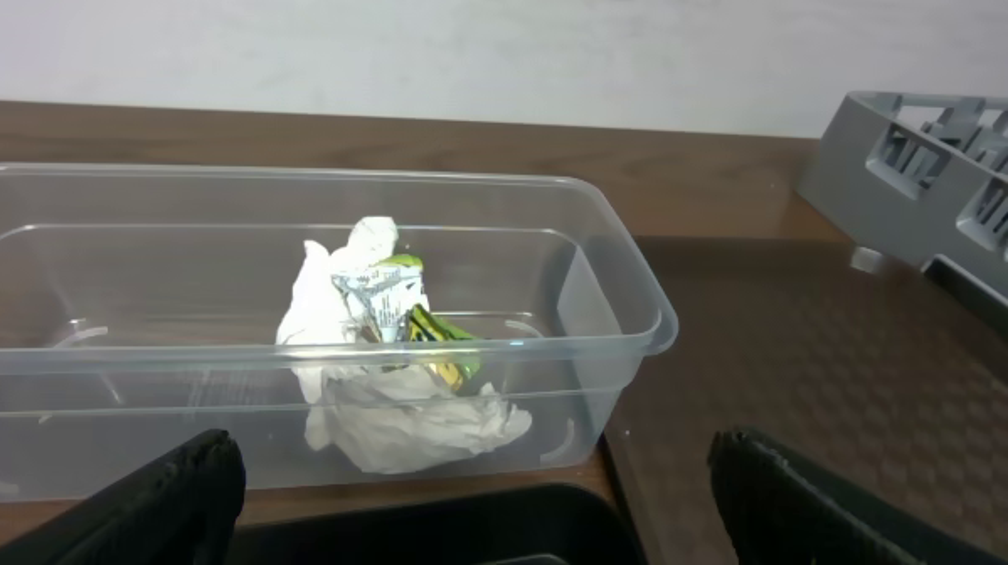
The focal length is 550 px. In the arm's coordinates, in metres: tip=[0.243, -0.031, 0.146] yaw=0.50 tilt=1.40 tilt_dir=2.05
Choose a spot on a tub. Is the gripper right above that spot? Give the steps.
Tub: at (604, 296)
Going straight down, the gripper lands: below the picture
Gap right in the picture ~ 0.077 m
Gap up in the picture ~ 0.160 m
Picture right, in the arm's axes = (cos(yaw), sin(yaw)) = (cos(0.50), sin(0.50)) = (0.878, 0.479)
Picture up, in the arm's axes = (-sin(yaw), cos(yaw)) = (-0.479, 0.878)
Move = gap right * picture right + gap up * picture up = 0.077 * (0.878, 0.479) + 0.160 * (-0.479, 0.878) = (-0.009, 0.177) m
Target = tip + move = (0.243, -0.031) + (-0.009, 0.177) = (0.234, 0.146) m
Length of the move = sqrt((-0.009)**2 + 0.177**2) = 0.177 m
Lined up (within 0.02 m)? 0.177 >= 0.02, so no
